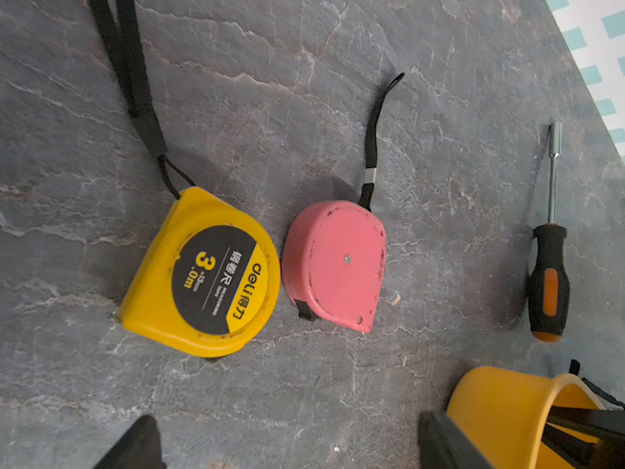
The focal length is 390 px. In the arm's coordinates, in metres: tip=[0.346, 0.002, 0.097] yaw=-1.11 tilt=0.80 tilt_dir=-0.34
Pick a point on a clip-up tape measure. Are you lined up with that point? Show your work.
Clip-up tape measure: at (205, 285)
Going straight down, the gripper lands at: (167, 356)
Error right in the picture ≈ 0.005 m
Error up in the picture ≈ 0.031 m
Picture right, in the arm's axes = (cos(yaw), sin(yaw)) = (cos(-1.11), sin(-1.11)) = (0.445, -0.896)
Picture up, in the arm's axes = (-sin(yaw), cos(yaw)) = (0.896, 0.445)
Move = error right * picture right + error up * picture up = 0.005 * (0.445, -0.896) + 0.031 * (0.896, 0.445) = (0.030, 0.009) m
Target = tip + move = (0.346, 0.002) + (0.030, 0.009) = (0.376, 0.011) m
Distance to move = sqrt(0.030^2 + 0.009^2) = 0.031 m
Lined up (within 0.02 m)? 0.031 >= 0.02, so no
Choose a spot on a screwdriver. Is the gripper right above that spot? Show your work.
Screwdriver: at (547, 285)
Going straight down, the gripper lands at: (167, 356)
Error right in the picture ≈ 0.325 m
Error up in the picture ≈ 0.011 m
Picture right, in the arm's axes = (cos(yaw), sin(yaw)) = (cos(-1.11), sin(-1.11)) = (0.445, -0.896)
Picture up, in the arm's axes = (-sin(yaw), cos(yaw)) = (0.896, 0.445)
Move = error right * picture right + error up * picture up = 0.325 * (0.445, -0.896) + 0.011 * (0.896, 0.445) = (0.154, -0.286) m
Target = tip + move = (0.346, 0.002) + (0.154, -0.286) = (0.500, -0.284) m
Distance to move = sqrt(0.154^2 + (-0.286)^2) = 0.325 m
Lined up (within 0.02 m)? 0.325 >= 0.02, so no
